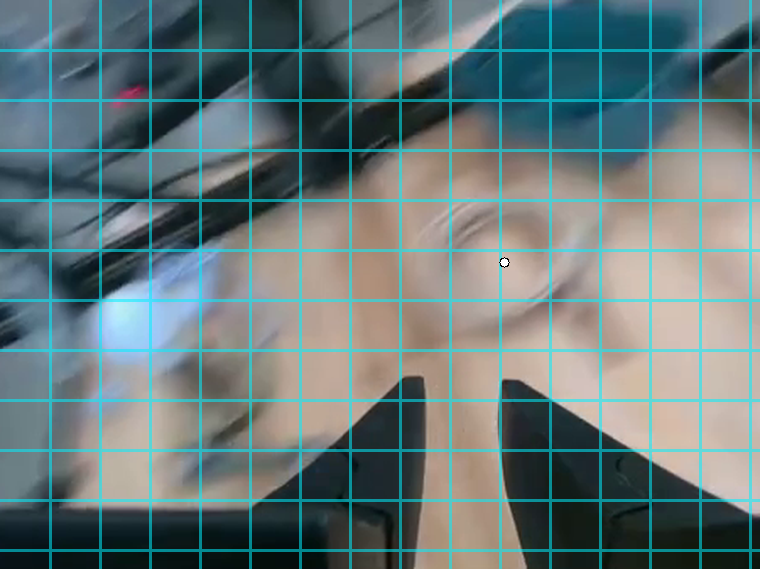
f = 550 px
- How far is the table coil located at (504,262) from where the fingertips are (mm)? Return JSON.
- {"value_mm": 397}
